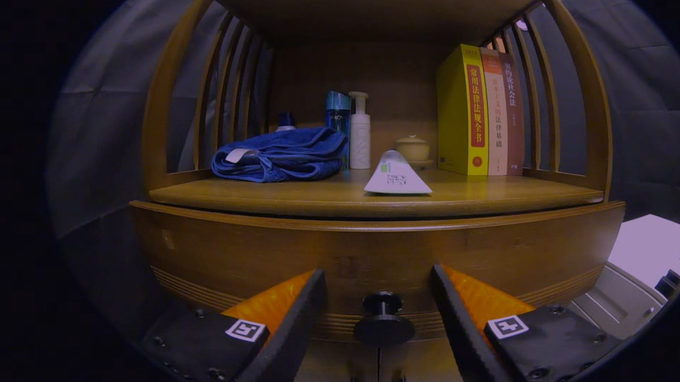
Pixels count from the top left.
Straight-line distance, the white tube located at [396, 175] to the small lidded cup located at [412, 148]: 9.2 inches.
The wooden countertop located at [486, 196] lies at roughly 6.6 inches from the camera.
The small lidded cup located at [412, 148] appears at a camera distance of 16.3 inches.
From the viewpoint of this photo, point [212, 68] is 11.1 inches away.
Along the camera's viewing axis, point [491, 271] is 5.4 inches out.
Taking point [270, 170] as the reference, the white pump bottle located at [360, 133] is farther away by 7.4 inches.
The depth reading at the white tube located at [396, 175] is 8.3 inches.
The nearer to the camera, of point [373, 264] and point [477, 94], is point [373, 264].
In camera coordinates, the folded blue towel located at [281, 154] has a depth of 11.3 inches.
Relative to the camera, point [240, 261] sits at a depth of 6.5 inches.
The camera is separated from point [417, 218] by 6.4 inches.
